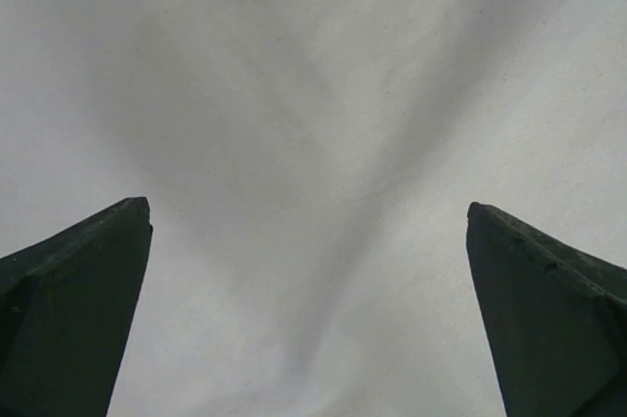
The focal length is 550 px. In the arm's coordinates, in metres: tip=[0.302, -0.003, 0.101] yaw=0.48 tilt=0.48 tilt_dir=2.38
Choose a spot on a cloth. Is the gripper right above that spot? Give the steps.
Cloth: pixel (310, 36)
Spot straight below the gripper: (344, 106)
Offset right in the picture ≈ -0.014 m
Offset up in the picture ≈ 0.029 m
Picture right, in the arm's axes = (cos(yaw), sin(yaw)) = (cos(0.48), sin(0.48)) = (0.887, 0.462)
Picture up, in the arm's axes = (-sin(yaw), cos(yaw)) = (-0.462, 0.887)
Move = offset right * picture right + offset up * picture up = -0.014 * (0.887, 0.462) + 0.029 * (-0.462, 0.887) = (-0.026, 0.019) m
New position = tip + move = (0.302, -0.003) + (-0.026, 0.019) = (0.276, 0.016) m
Distance to move = sqrt((-0.026)^2 + 0.019^2) = 0.032 m
Lined up (within 0.02 m)? 0.032 >= 0.02, so no
